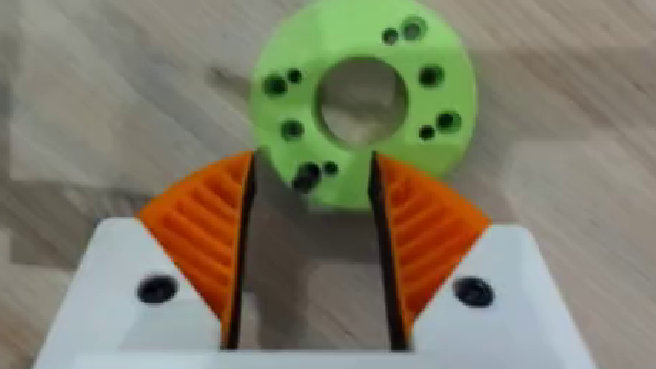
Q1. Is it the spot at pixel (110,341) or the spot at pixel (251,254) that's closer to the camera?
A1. The spot at pixel (110,341) is in front.

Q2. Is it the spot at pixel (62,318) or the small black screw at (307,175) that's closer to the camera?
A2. The spot at pixel (62,318) is in front.

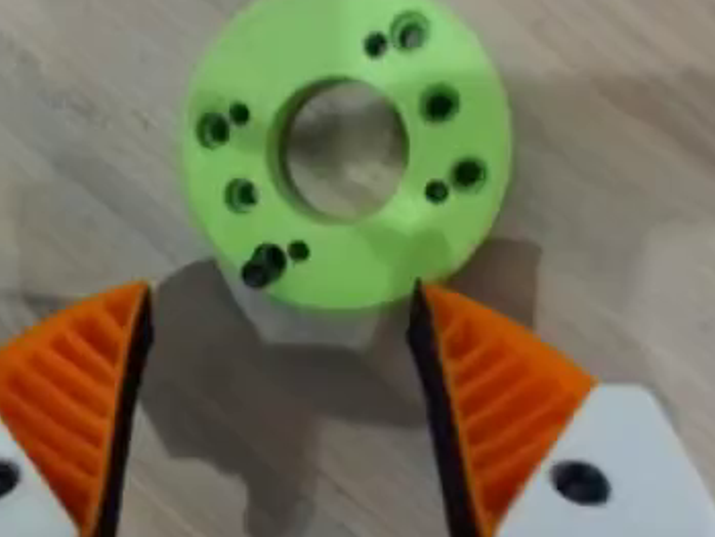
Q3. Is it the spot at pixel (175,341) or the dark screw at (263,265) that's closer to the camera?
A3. The dark screw at (263,265) is in front.

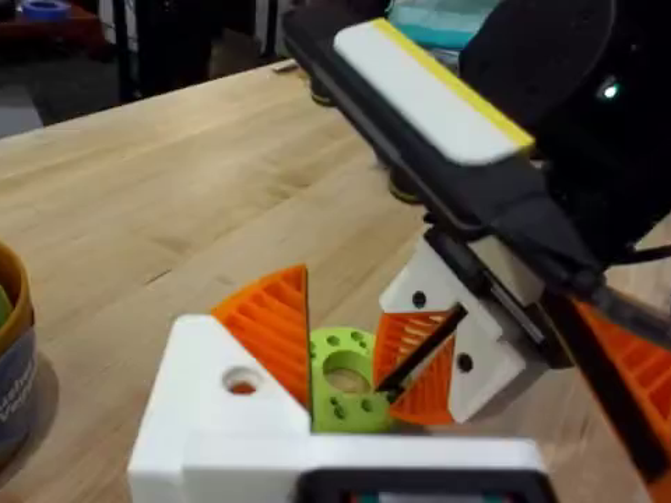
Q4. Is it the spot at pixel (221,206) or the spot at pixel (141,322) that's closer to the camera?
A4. The spot at pixel (141,322) is in front.

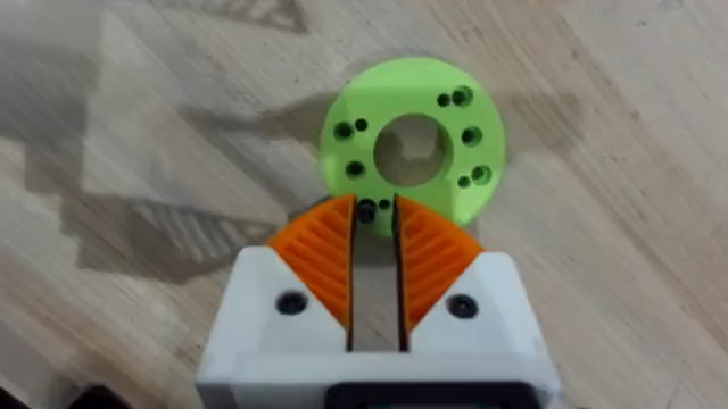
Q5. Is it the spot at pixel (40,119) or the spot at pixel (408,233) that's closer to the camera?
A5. The spot at pixel (408,233) is in front.

